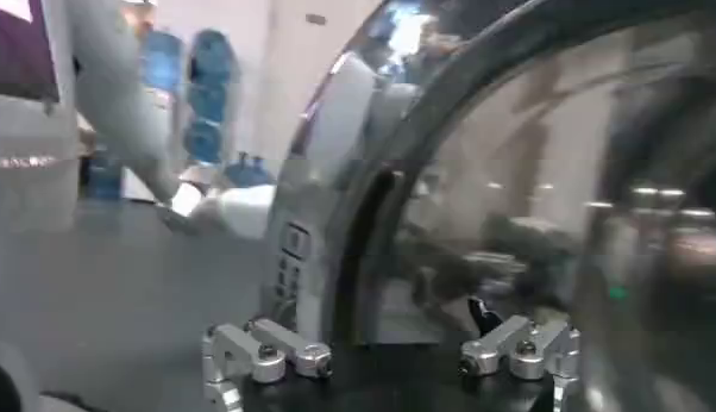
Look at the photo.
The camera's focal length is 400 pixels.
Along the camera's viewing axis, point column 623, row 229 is 20.5 cm out.
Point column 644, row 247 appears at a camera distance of 20.4 cm.
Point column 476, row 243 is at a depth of 21.5 cm.
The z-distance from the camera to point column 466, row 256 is 21.3 cm.
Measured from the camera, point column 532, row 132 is 20.2 cm away.
